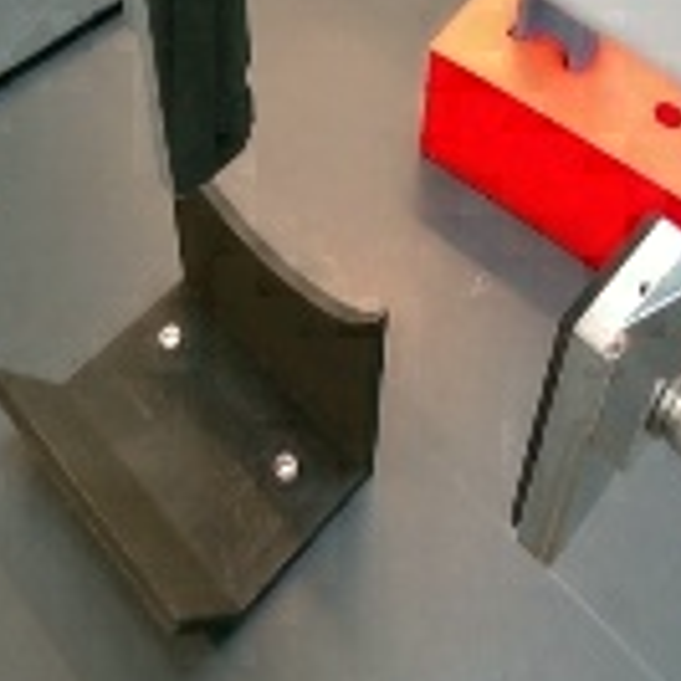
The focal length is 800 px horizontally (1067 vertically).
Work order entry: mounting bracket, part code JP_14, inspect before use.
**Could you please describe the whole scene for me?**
A dark bracket with a curved upright wall and two shiny screws sits on a plain grey surface. A bright red block with an orange-looking top is at the upper right, with a grey piece on it. A metallic part with a dark edge reaches in from the right, and another dark part comes down from the top.

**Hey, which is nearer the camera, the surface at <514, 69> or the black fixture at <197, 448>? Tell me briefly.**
Looks like the black fixture at <197, 448>.

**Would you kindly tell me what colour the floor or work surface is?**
Grey.

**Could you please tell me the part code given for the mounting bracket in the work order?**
The part code for the mounting bracket is JP_14.

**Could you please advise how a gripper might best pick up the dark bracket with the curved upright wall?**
Grip its upright wall gently, if it's loose.

